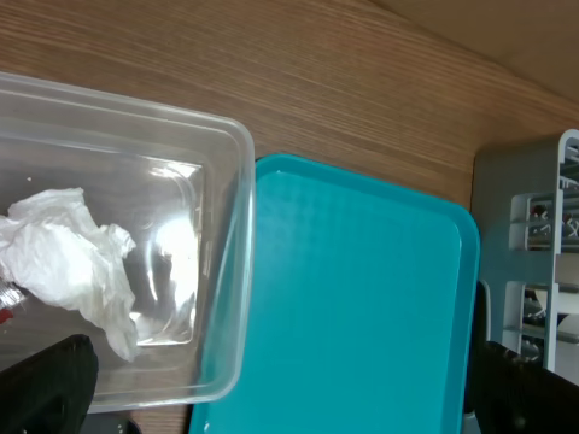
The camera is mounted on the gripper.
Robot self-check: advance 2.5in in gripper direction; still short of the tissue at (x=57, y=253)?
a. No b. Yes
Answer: b. Yes
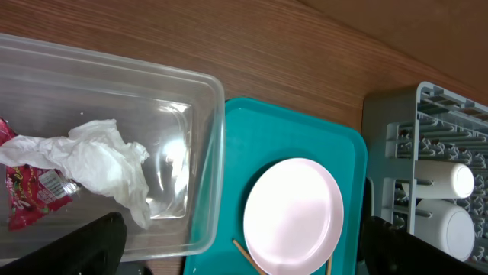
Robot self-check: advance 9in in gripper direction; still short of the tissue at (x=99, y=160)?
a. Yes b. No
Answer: b. No
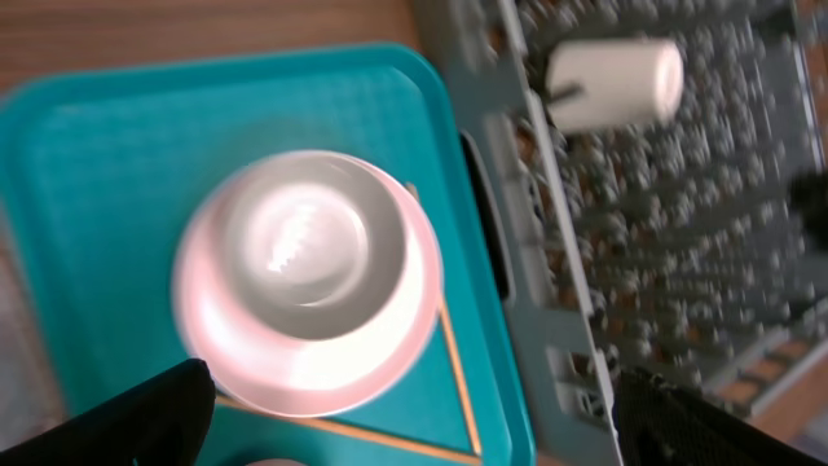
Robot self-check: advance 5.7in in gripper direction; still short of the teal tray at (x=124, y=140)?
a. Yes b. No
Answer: a. Yes
